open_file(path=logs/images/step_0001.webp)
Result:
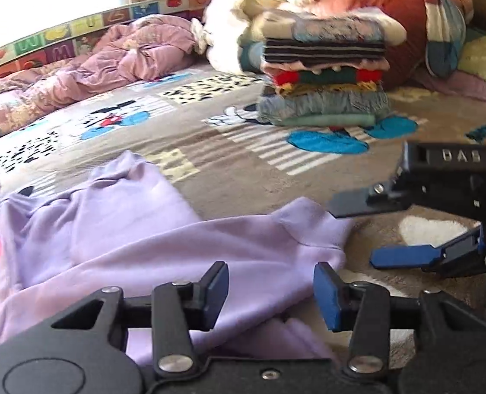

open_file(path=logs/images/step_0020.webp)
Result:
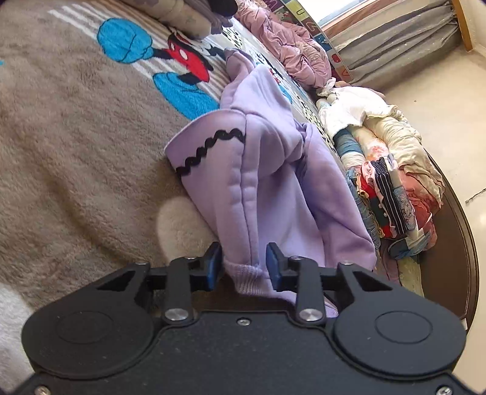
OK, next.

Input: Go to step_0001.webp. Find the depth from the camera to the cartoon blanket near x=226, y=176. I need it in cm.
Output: 42
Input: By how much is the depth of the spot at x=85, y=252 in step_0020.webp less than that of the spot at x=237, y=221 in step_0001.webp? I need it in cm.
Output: 18
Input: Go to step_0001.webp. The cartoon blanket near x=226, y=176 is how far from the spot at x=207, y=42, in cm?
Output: 116
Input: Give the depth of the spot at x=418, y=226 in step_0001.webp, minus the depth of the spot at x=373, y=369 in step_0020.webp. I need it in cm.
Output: 24
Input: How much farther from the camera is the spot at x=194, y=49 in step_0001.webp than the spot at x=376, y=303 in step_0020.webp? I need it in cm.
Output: 139
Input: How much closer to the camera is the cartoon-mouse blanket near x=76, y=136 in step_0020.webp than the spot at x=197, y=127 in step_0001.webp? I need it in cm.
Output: 49
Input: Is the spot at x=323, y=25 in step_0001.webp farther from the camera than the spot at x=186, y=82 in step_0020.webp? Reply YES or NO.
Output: YES.
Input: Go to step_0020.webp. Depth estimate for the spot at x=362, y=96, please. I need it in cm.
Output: 116
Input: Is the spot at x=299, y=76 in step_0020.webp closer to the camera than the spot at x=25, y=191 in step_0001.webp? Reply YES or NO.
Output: NO.
